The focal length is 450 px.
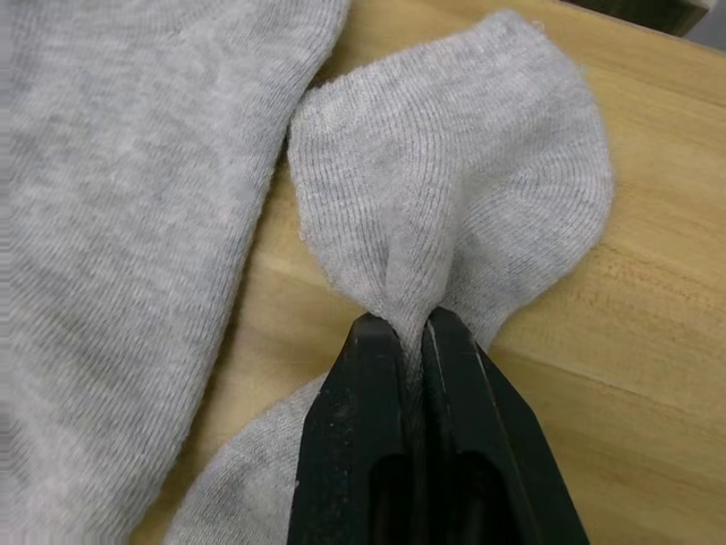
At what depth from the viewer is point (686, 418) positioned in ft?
0.359

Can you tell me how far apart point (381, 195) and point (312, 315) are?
1.27 inches

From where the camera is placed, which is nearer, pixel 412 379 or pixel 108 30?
pixel 412 379

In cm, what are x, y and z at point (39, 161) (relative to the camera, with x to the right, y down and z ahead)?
(-7.3, -2.4, 9.9)

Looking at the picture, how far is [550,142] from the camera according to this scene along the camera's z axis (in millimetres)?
104

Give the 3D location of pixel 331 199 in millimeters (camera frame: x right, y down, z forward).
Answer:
(-7, -15, 97)

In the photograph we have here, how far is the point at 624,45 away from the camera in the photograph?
0.400ft

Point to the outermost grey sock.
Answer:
[475,182]

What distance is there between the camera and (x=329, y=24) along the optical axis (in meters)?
0.102

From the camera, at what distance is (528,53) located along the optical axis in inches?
4.21

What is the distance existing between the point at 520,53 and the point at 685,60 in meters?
0.057

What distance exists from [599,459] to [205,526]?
3.64 inches

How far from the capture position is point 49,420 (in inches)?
3.30

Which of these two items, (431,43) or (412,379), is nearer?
(412,379)

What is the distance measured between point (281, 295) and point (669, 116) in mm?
117

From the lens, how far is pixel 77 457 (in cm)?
8.3

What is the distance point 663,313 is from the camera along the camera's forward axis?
113 mm
